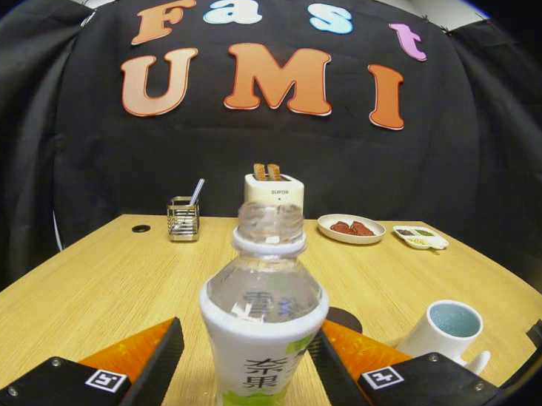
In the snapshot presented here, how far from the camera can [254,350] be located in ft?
0.273

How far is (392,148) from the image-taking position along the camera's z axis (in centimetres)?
77.2

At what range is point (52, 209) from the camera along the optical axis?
0.632 meters

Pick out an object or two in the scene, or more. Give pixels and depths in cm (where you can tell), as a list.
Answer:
- cup (446,331)
- table (89,294): 26.0 cm
- bottle (259,331): 8.1 cm
- dark coaster (346,318): 28.0 cm

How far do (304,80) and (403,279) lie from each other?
0.697 meters

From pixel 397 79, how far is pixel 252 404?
107.0 cm

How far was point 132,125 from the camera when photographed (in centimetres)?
66.7

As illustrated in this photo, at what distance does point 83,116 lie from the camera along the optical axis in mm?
627

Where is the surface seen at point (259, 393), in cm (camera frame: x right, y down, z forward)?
(-0.2, 12.5, 9.8)

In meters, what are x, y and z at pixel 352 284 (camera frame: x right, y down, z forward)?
(0.139, 0.150, 0.366)

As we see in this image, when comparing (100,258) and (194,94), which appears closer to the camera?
(100,258)

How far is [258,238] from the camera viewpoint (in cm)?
9.5

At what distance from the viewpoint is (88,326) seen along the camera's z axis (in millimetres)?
198

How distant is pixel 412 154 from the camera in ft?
2.580

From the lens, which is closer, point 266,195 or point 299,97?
point 266,195

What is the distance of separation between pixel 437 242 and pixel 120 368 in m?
0.706

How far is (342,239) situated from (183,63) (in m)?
0.778

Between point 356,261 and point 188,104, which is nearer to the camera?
point 356,261
